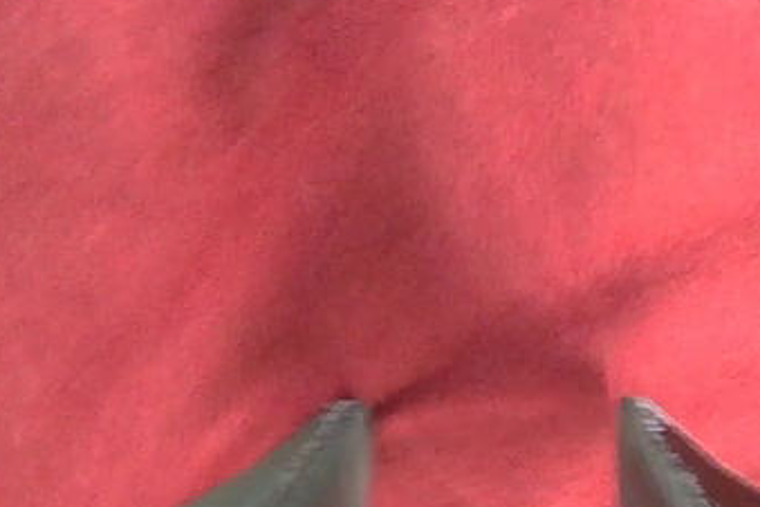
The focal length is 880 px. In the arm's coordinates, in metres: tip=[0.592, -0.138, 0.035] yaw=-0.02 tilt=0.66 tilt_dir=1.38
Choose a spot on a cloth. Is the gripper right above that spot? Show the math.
Cloth: pixel (483, 104)
Spot straight below the gripper: (484, 412)
Error right in the image ≈ 0.001 m
Error up in the image ≈ 0.052 m
Image right, in the arm's axes = (cos(yaw), sin(yaw)) = (cos(-0.02), sin(-0.02)) = (1.000, -0.020)
Image up, in the arm's axes = (-sin(yaw), cos(yaw)) = (0.020, 1.000)
Move = error right × image right + error up × image up = 0.001 × (1.000, -0.020) + 0.052 × (0.020, 1.000) = (0.002, 0.052) m
Goal = tip + move = (0.592, -0.138) + (0.002, 0.052) = (0.594, -0.086) m
Length of the move = √(0.002² + 0.052²) = 0.052 m
Lined up (within 0.02 m)? 0.052 ≥ 0.02, so no
